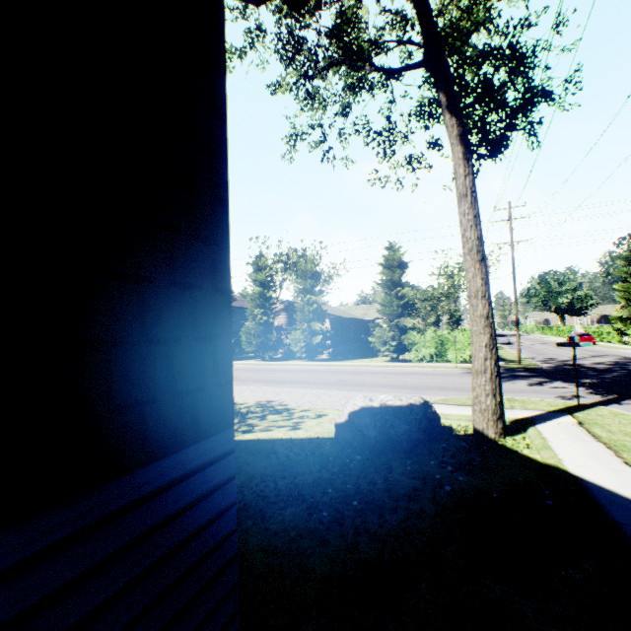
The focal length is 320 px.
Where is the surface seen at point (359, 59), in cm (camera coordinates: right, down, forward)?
(142, -829, 1022)

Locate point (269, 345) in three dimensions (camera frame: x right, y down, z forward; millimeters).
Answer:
(-4991, 3273, 34344)

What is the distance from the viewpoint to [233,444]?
2.04 meters

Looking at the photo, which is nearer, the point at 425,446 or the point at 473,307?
the point at 425,446

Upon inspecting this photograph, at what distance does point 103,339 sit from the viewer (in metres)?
1.33

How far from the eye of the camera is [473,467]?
22.4ft

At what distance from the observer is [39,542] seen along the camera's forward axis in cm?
110

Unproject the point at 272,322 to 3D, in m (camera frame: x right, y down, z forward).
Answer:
(-4.53, 0.78, 33.34)

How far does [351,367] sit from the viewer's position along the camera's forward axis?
2491 cm

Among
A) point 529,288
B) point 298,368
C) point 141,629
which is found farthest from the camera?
point 529,288

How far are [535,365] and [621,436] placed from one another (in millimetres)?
15985

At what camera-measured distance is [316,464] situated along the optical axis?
7301 mm

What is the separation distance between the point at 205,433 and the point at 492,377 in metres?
8.79

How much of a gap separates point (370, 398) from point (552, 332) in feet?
243

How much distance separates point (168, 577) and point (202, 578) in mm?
278

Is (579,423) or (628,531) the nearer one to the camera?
(628,531)

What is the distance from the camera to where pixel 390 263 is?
28.2 m

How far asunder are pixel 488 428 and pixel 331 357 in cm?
2667

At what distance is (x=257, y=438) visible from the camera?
365 inches

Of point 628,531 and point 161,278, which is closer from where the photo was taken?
point 161,278

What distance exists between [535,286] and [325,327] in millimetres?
57722

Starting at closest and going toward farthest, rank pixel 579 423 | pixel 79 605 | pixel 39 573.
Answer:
pixel 39 573 < pixel 79 605 < pixel 579 423

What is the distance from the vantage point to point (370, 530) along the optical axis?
475 centimetres
